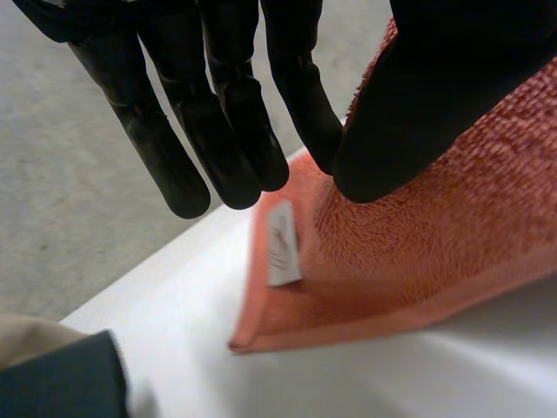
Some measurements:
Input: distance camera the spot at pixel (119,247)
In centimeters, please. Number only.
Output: 52.9
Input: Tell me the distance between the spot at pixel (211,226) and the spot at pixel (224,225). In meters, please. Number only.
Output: 0.045
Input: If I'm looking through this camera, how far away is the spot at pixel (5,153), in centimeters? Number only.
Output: 45.6
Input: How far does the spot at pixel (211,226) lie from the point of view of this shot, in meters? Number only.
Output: 0.503
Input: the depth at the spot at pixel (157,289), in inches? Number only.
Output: 14.9
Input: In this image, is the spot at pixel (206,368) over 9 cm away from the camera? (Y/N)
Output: Y
